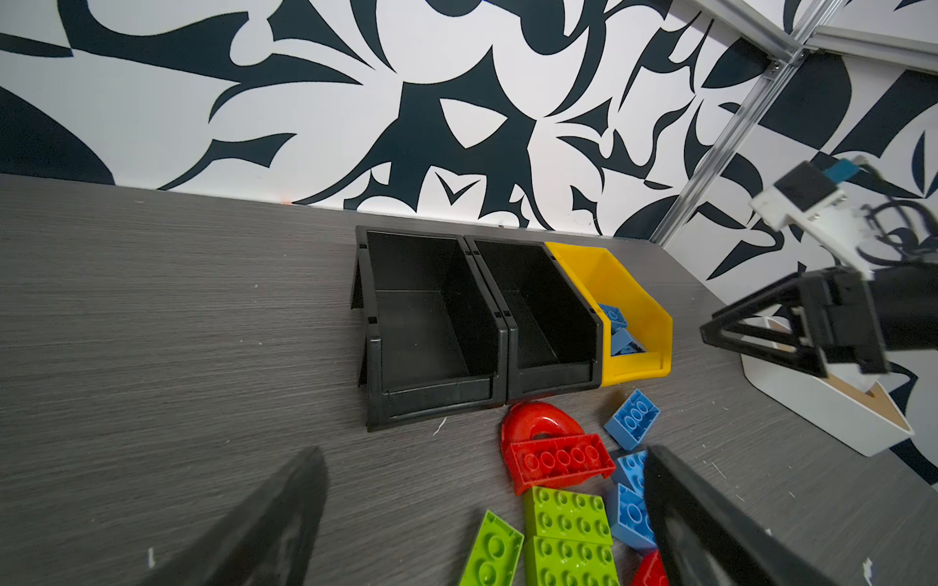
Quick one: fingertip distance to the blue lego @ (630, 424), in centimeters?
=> The distance separating the blue lego @ (630, 424) from the fingertips is 31.0 cm.
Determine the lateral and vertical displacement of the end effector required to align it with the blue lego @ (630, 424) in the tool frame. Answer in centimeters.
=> Aligning the claw with the blue lego @ (630, 424) in the tool frame takes 16.1 cm to the right and 19.3 cm down.
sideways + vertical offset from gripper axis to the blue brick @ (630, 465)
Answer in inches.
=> The alignment correction needed for the blue brick @ (630, 465) in gripper coordinates is 5.6 in to the right and 7.6 in down.
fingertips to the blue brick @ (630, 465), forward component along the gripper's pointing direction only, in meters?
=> Ignoring sideways offset, the blue brick @ (630, 465) is ahead of the fingertips along the tool axis by 0.139 m.
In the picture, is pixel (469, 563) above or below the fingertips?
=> In the picture, pixel (469, 563) is below the fingertips.
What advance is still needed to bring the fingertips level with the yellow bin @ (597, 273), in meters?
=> Looking down the gripper's axis, the fingertips are behind the yellow bin @ (597, 273) by 0.388 m.
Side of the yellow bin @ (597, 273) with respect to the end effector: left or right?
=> To center on the yellow bin @ (597, 273), the arm must translate right.
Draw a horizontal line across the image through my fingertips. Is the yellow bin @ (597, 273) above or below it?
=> The yellow bin @ (597, 273) appears above the fingertips in the image.
